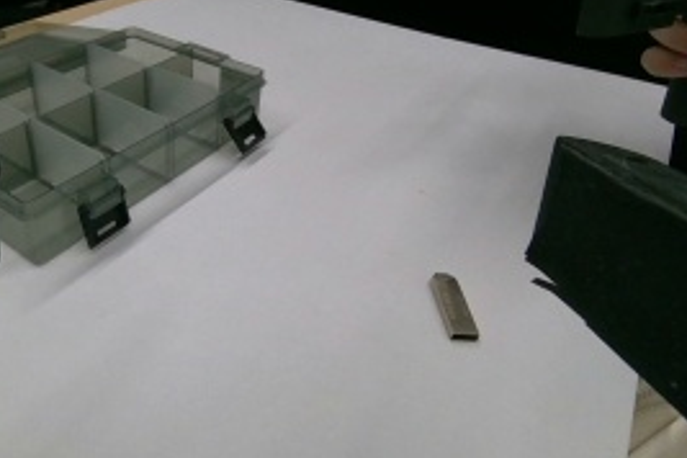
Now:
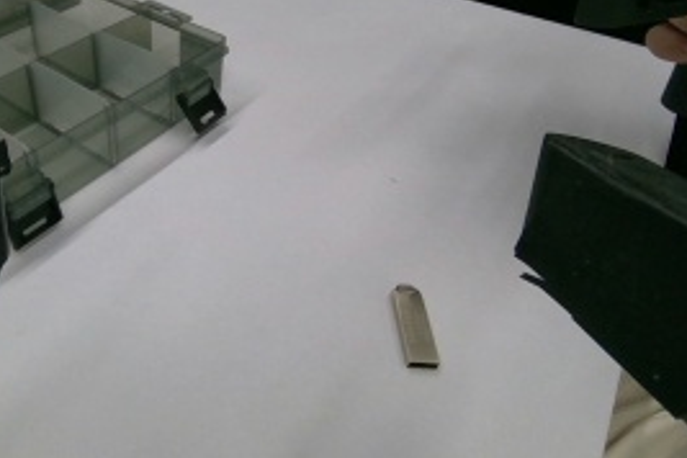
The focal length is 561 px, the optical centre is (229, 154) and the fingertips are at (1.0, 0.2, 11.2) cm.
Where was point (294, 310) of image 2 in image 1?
[343, 295]
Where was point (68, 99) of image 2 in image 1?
[128, 121]
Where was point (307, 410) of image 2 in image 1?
[364, 374]
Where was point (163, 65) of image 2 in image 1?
[210, 93]
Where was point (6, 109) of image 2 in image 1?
[71, 132]
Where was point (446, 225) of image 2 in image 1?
[473, 226]
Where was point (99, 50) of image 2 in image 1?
[150, 83]
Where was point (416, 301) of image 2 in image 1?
[453, 286]
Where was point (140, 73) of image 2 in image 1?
[188, 101]
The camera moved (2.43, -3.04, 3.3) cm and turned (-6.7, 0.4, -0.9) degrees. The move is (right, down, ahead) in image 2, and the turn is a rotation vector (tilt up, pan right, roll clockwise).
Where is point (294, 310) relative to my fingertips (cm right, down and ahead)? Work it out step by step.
Same point in image 1: (343, 295)
Lens distortion: small
With the camera's turn undone = (343, 295) rotated by (6.7, -0.4, 0.9) degrees = (335, 228)
Parallax in y = 228 − 310 = -82 px
Pixels from centre = 228 − 154 = 74 px
Depth = (focal length × move down − pixels from centre × move ahead) / parallax = (561 × (-3.04) − 74 × 3.3) / (-82) = (-1705.44 − 244.2) / (-82) = -1949.64 / (-82) = 23.8 cm
Right of the camera = (x − centre x) × depth / focal length = (294 − 229) × 23.8 / 561 = 2.8 cm
Down from the camera = (y − centre y) × depth / focal length = (310 − 154) × 23.8 / 561 = 6.6 cm
From the fingertips = (right, down, depth) − fingertips = (2.8, 6.6, 23.8) − (1.0, 0.2, 11.2) = (1.8, 6.4, 12.6) cm
Between the fingers? no
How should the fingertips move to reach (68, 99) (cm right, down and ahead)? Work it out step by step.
Same point in image 1: (128, 121)
Lens distortion: small
With the camera's turn undone = (128, 121) rotated by (6.7, -0.4, 0.9) degrees = (124, 53)
Parallax in x = 124 − 68 = 56 px
Pixels from centre = 124 − 229 = -105 px
Depth = (focal length × move right − pixels from centre × move ahead) / parallax = (561 × 2.43 − (-105) × 3.3) / 56 = (1363.23 − (-346.5)) / 56 = 1709.73 / 56 = 30.5 cm
Right of the camera = (x − centre x) × depth / focal length = (68 − 229) × 30.5 / 561 = -8.8 cm
Down from the camera = (y − centre y) × depth / focal length = (99 − 154) × 30.5 / 561 = -3.0 cm
From the fingertips = (right, down, depth) − fingertips = (-8.8, -3.0, 30.5) − (1.0, 0.2, 11.2) = (-9.8, -3.2, 19.3) cm
Between the fingers? no
